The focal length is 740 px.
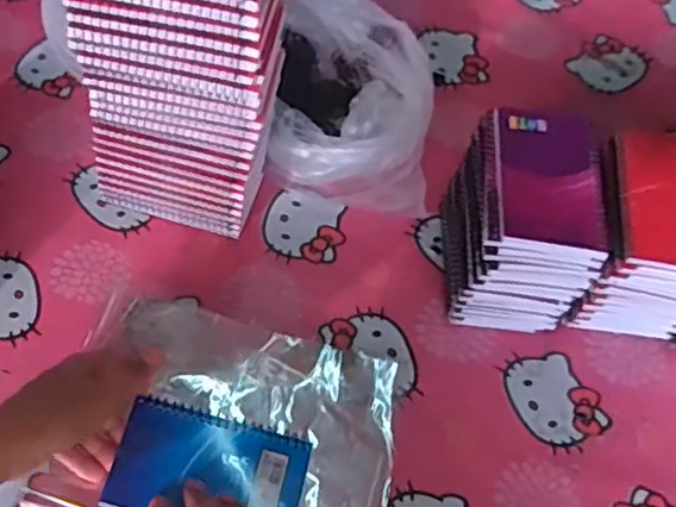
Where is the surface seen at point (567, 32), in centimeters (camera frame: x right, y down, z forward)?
(24.8, -23.8, 89.5)

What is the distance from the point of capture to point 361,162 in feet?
2.279

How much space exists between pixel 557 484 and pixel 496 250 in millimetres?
194

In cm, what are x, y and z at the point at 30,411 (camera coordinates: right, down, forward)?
(-19.3, 9.8, 43.6)

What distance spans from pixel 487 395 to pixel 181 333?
0.261 meters

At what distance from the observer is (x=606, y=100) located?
850 millimetres

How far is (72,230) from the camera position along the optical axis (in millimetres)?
650

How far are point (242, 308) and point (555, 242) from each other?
0.837 ft

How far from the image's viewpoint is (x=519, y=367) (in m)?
0.650

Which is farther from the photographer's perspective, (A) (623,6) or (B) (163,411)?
(A) (623,6)

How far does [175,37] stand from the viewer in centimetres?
50.5

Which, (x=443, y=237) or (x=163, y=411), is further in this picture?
(x=443, y=237)

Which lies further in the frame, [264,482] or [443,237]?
[443,237]

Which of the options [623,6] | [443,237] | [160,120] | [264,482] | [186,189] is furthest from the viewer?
[623,6]

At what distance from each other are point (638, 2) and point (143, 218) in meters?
0.638

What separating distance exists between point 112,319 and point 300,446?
0.189 m

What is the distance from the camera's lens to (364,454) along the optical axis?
0.569 m

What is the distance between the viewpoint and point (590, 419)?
630mm

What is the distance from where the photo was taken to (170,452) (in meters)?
0.494

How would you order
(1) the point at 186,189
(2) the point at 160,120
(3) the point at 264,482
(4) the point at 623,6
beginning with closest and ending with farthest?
(3) the point at 264,482 → (2) the point at 160,120 → (1) the point at 186,189 → (4) the point at 623,6

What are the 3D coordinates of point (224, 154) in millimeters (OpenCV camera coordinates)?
(-92, -76, 591)

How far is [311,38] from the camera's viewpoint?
79.4 centimetres

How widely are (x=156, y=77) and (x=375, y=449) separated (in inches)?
12.70
